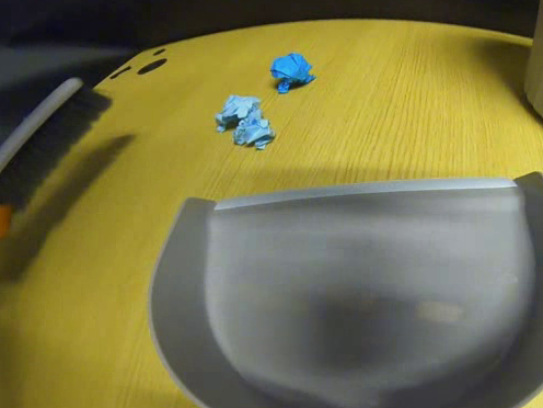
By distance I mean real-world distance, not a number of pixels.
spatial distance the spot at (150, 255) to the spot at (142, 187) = 8 cm
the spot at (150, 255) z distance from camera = 22 cm
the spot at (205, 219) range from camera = 20 cm
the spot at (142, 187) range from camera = 28 cm
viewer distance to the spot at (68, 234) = 28 cm
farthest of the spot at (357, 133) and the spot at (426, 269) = the spot at (357, 133)
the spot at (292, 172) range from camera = 24 cm
